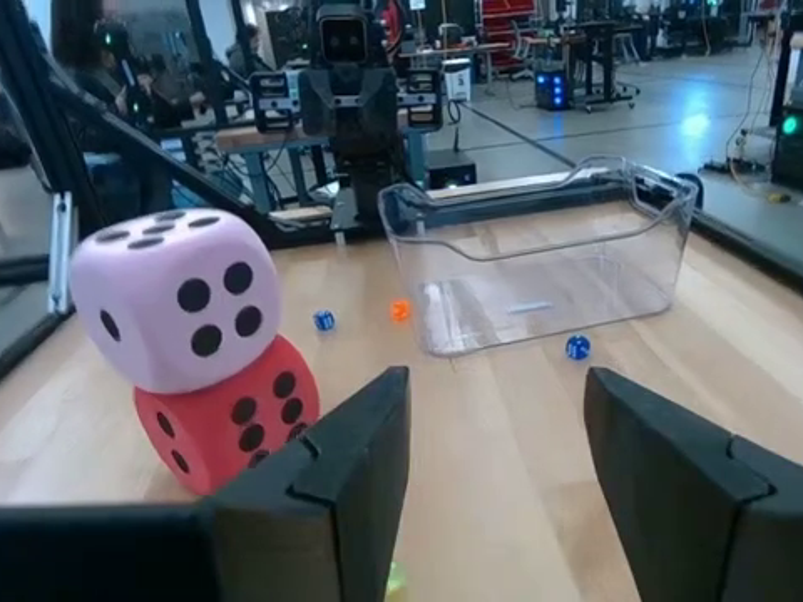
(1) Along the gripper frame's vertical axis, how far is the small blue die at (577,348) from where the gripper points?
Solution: Move 13.2 cm down.
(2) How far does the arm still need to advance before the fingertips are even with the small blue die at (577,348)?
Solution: Still 29.1 cm.
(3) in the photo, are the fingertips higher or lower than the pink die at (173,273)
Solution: In the photo, the fingertips appear lower than the pink die at (173,273).
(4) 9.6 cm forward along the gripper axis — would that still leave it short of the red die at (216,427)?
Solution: Yes.
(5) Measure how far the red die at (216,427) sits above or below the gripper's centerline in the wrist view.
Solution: You need 11.5 cm down.
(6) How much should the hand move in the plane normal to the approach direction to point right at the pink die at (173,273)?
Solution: Move 14.7 cm left and 2.6 cm down.
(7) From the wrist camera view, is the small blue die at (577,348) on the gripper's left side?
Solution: No.
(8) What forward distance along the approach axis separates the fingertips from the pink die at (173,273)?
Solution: Roughly 15.3 cm ahead of the tips.
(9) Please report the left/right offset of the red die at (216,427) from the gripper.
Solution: Roughly 14.1 cm left.
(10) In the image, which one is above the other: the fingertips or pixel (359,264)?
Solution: In the image, pixel (359,264) is above the fingertips.
